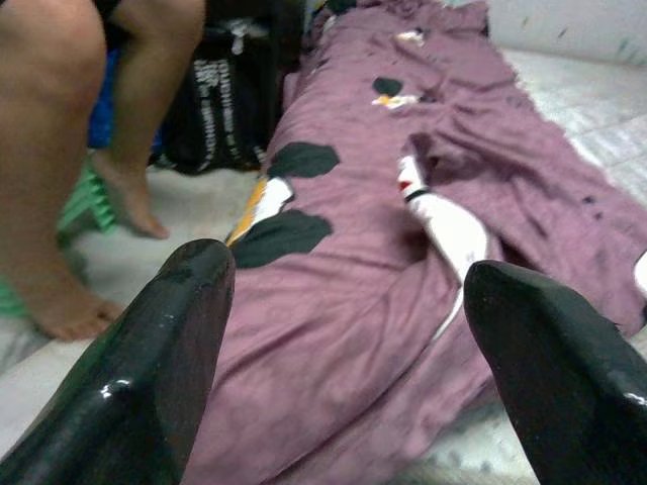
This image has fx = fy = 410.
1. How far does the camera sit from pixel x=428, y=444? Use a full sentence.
The distance between the lens and pixel x=428, y=444 is 19.0 cm.
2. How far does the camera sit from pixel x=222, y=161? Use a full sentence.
The distance between the lens and pixel x=222, y=161 is 120.0 cm.
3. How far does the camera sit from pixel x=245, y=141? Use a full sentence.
The distance between the lens and pixel x=245, y=141 is 118.3 cm.
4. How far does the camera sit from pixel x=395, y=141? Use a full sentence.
The distance between the lens and pixel x=395, y=141 is 54.6 cm.
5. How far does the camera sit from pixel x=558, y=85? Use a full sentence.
The distance between the lens and pixel x=558, y=85 is 96.1 cm.
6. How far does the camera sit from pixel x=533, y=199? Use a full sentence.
The distance between the lens and pixel x=533, y=199 is 32.2 cm.
